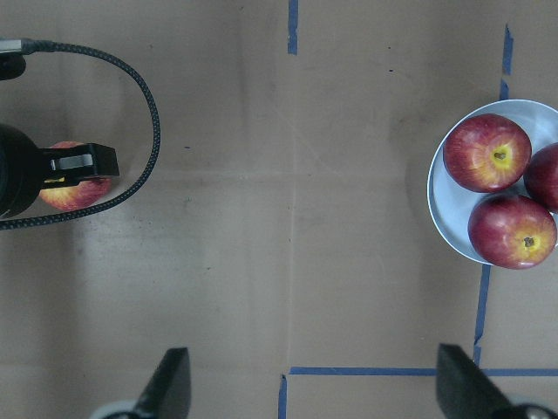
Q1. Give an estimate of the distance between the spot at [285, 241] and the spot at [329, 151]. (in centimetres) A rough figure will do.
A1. 11 centimetres.

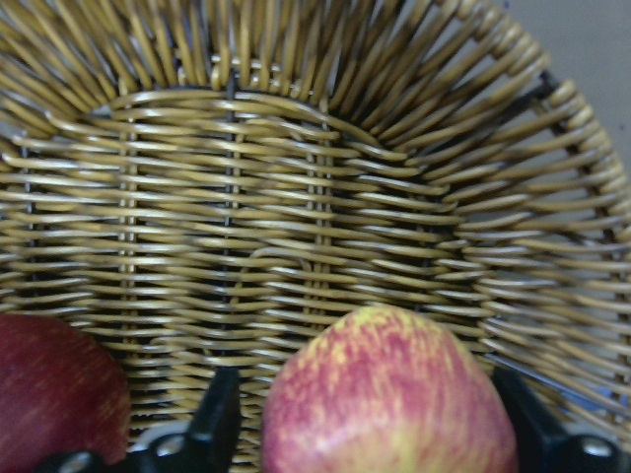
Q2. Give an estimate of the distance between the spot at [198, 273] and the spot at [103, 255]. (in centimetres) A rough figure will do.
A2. 3 centimetres.

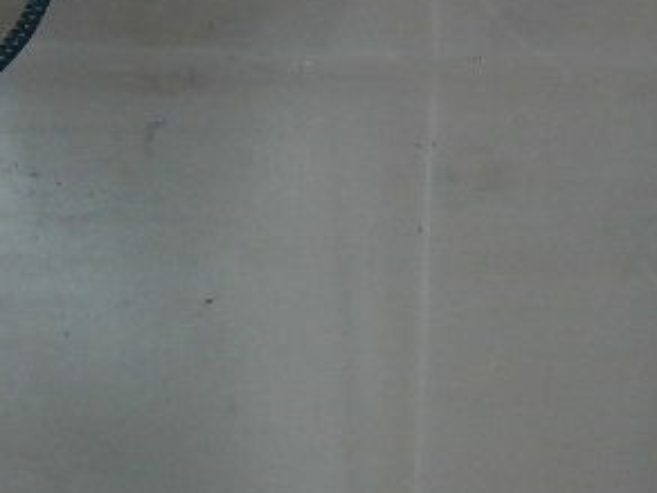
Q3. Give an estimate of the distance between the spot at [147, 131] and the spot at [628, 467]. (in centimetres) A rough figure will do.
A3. 27 centimetres.

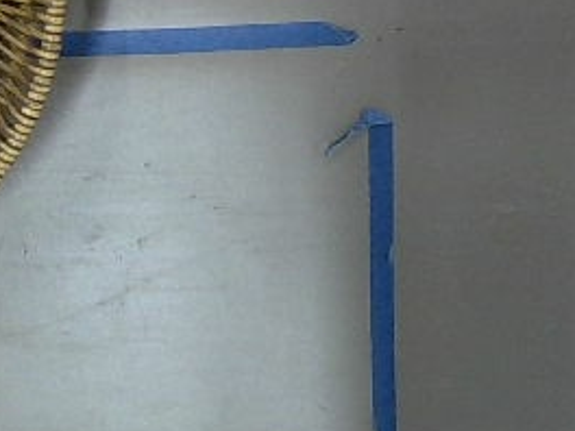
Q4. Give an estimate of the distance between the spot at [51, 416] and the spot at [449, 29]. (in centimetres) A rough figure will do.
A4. 24 centimetres.

